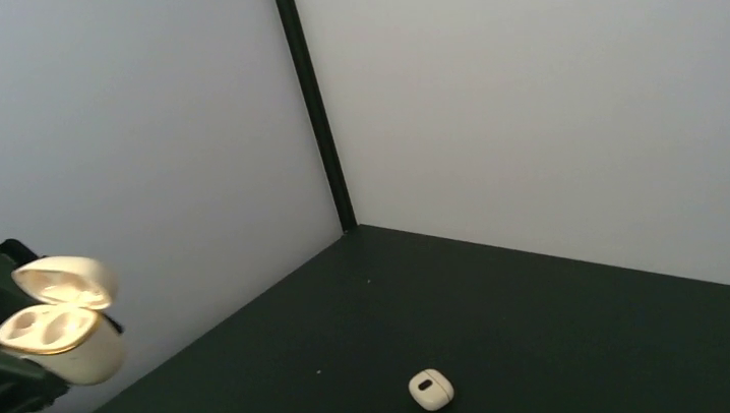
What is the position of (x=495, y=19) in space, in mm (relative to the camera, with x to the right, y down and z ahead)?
(198, -283, 662)

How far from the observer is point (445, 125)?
0.805 metres

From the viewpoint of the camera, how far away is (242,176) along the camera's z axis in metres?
0.896

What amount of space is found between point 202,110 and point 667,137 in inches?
29.70

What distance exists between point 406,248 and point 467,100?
323mm

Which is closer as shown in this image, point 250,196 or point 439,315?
point 439,315

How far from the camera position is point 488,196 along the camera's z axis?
81.1 centimetres

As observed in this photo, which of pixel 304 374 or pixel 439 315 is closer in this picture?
pixel 304 374

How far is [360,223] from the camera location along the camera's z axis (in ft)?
3.611

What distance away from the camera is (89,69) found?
687mm

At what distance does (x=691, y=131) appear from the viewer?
558 mm

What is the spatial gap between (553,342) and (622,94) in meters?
0.349

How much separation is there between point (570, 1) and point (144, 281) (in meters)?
0.796

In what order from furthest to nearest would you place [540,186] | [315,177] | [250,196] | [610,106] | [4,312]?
[315,177] > [250,196] > [540,186] > [610,106] > [4,312]

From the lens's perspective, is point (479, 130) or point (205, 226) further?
point (205, 226)

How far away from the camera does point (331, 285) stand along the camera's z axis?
0.844 meters

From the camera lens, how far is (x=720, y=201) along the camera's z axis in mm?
571

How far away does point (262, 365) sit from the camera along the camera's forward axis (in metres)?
0.675

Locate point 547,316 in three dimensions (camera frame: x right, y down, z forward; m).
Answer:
(0.261, 0.158, 0.623)

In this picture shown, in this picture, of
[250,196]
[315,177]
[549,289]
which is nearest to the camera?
[549,289]

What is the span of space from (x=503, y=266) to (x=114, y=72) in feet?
2.380

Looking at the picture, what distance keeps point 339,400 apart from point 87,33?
663 millimetres

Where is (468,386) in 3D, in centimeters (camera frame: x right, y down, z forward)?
(12.9, 22.4, 54.5)
